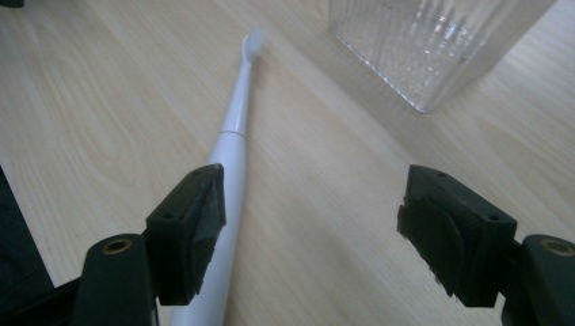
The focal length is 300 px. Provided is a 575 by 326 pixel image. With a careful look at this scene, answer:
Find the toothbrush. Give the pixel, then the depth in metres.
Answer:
[233,129], 0.169 metres

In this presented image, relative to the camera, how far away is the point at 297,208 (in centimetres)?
17.0

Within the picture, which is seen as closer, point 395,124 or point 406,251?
point 406,251

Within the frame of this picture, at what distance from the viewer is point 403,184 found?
0.172 m

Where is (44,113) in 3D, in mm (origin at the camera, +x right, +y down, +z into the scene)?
(-171, -35, 206)

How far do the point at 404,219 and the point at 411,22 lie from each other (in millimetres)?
103

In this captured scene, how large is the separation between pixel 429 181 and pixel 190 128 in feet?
0.503

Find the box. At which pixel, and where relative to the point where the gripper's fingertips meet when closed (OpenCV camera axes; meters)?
(426, 41), offset (0.061, -0.067, 0.034)

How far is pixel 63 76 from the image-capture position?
217 millimetres

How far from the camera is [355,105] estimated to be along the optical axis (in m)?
0.193

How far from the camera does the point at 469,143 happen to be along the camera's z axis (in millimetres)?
179

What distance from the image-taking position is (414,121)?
18.6cm

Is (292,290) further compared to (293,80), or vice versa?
(293,80)

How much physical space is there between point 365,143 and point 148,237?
14.4cm

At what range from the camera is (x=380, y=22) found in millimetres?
166

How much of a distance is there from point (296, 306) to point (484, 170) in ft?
0.435

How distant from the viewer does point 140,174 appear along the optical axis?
184 millimetres

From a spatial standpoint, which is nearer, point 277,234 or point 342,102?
point 277,234

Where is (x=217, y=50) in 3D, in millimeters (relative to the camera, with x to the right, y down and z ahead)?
(-51, -83, 218)
